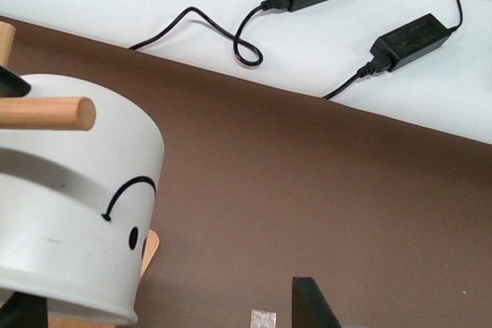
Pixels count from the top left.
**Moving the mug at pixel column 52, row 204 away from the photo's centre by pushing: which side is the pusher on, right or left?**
right

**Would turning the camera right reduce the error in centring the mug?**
no

